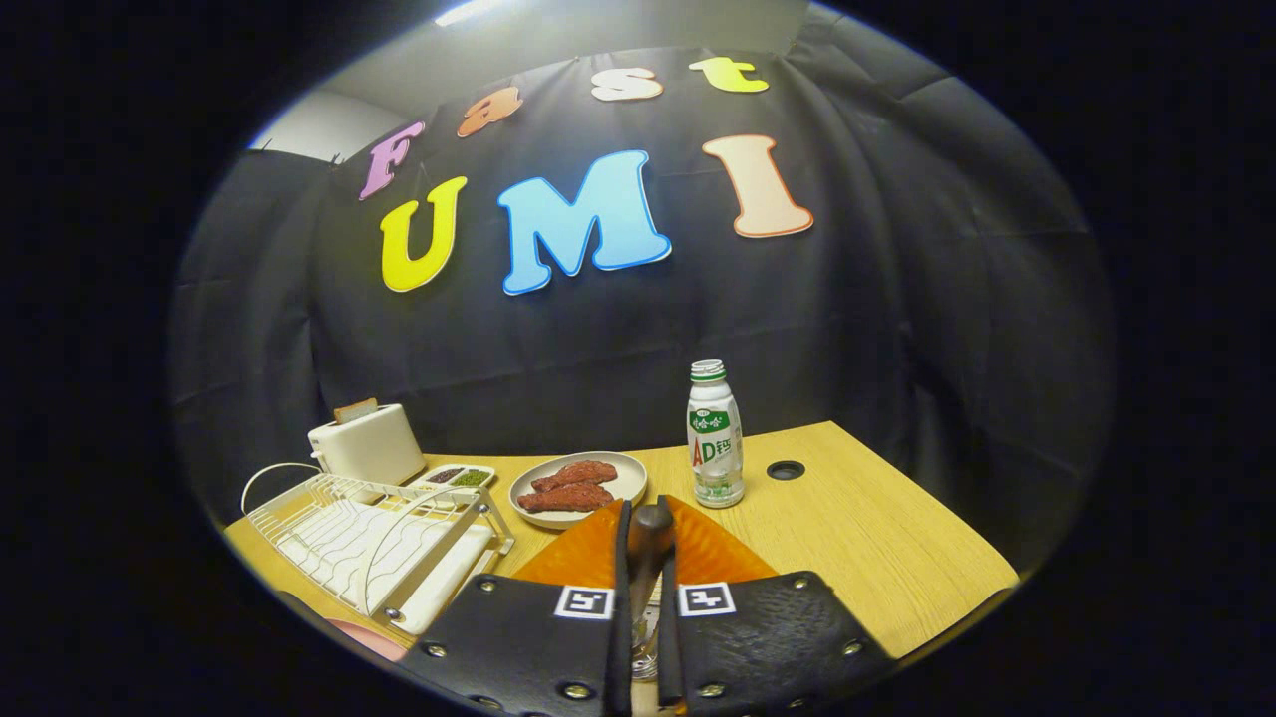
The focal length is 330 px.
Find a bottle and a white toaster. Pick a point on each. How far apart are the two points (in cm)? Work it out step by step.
Bottle: at (715, 439), depth ≈ 33.2 cm
White toaster: at (379, 454), depth ≈ 42.3 cm
Gap in the image plane ≈ 56.4 cm
Depth gap = 42.3 − 33.2 = 9.1 cm
Straight-line distance = √(gap in the image plane² + depth gap²) = √(56.4² + 9.1²) = 57.1 cm
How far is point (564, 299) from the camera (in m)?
0.588
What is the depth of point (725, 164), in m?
0.520
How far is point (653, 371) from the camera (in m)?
0.589
